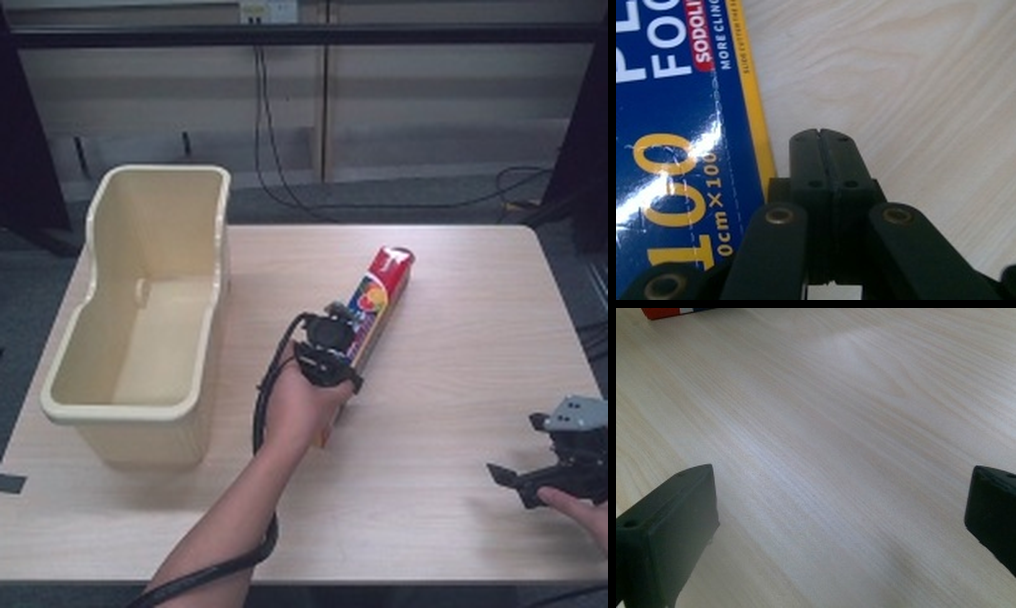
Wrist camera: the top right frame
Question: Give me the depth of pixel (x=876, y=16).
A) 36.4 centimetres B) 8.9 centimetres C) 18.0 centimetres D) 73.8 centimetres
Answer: C)

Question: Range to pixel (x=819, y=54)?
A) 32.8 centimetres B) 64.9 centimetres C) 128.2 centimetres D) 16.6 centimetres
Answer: D)

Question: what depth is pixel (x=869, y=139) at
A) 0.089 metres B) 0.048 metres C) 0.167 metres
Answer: C)

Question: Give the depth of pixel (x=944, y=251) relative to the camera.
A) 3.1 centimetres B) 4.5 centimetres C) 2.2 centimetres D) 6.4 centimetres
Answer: D)

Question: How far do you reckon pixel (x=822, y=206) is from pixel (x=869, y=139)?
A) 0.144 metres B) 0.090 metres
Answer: B)

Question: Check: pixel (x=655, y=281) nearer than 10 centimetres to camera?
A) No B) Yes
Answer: B)

